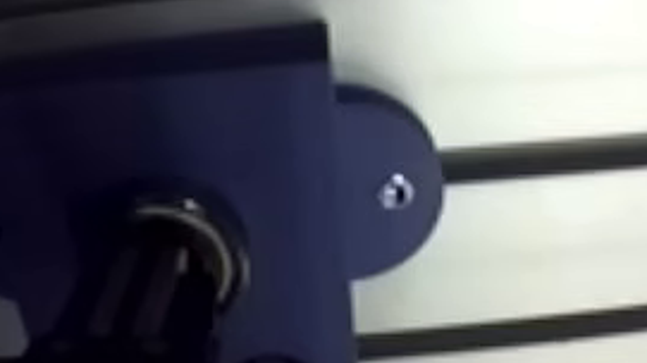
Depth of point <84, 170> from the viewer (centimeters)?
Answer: Around 18.0 centimeters.
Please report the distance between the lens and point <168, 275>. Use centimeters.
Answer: Around 16.6 centimeters.
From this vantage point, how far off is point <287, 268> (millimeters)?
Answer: Around 191 millimeters.
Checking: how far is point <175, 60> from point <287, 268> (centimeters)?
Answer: Around 4.9 centimeters.
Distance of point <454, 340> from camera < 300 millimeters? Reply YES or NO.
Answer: YES.
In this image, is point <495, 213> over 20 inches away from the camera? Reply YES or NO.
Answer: NO.
